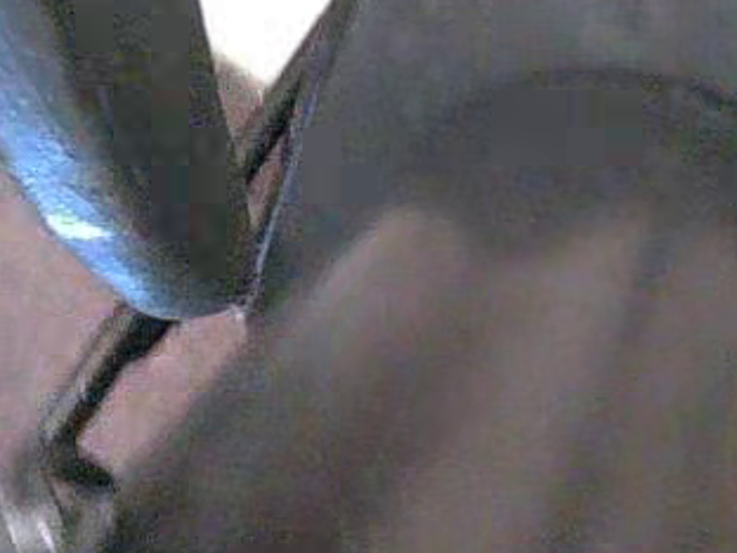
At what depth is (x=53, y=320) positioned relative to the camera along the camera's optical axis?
2.043ft

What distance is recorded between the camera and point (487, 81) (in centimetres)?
37.7

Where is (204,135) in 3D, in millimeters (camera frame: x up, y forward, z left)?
(13, 94, 15)

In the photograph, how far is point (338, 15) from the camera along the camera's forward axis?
0.398 m

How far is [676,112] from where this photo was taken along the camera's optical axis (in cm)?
34.4

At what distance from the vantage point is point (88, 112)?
0.071 m

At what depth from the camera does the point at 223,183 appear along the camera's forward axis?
0.337 feet

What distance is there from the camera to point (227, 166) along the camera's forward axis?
0.105 m

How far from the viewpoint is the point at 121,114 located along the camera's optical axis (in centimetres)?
7.3

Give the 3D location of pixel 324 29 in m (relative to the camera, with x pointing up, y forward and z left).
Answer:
(0.102, 0.410, 0.017)

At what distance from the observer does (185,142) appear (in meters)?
0.088

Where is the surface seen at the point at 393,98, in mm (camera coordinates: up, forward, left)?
(72, 398, -11)
